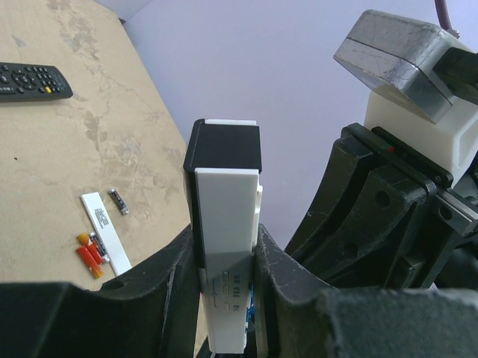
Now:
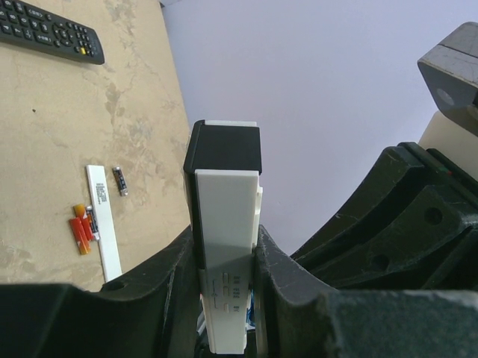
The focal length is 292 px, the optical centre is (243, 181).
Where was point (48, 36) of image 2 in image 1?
[9, 85]
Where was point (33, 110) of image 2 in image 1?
[15, 158]
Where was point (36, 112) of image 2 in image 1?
[18, 160]
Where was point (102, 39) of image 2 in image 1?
[67, 73]
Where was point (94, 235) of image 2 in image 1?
[103, 258]
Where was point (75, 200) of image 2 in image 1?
[78, 230]
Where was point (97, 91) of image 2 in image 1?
[74, 123]
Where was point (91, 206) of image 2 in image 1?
[94, 232]
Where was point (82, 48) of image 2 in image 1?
[47, 87]
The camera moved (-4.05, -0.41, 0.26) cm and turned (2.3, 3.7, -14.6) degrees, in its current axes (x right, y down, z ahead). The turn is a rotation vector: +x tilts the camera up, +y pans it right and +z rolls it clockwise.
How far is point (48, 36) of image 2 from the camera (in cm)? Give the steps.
Same point in image 1: (9, 85)
Lens distortion: small
Corrected for the turn = (9, 85) rotated by (-2.3, -3.7, 14.6) degrees = (13, 33)
Disparity in x = 13 - 48 = -35 px
Pixels from centre = 13 - 243 = -230 px
Depth = (focal length · move right - pixels from centre · move ahead) / disparity = (292 · (-4.05) - (-230) · 0.26) / (-35) = (-1182.6 - (-59.8)) / (-35) = -1122.8 / (-35) = 32.1 cm
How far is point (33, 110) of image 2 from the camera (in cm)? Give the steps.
Same point in image 1: (15, 158)
Lens distortion: small
Corrected for the turn = (15, 158) rotated by (-2.3, -3.7, 14.6) degrees = (-3, 107)
Disparity in x = -3 - 33 = -36 px
Pixels from centre = -3 - 243 = -246 px
Depth = (focal length · move right - pixels from centre · move ahead) / disparity = (292 · (-4.05) - (-246) · 0.26) / (-36) = (-1182.6 - (-63.96)) / (-36) = -1118.64 / (-36) = 31.1 cm
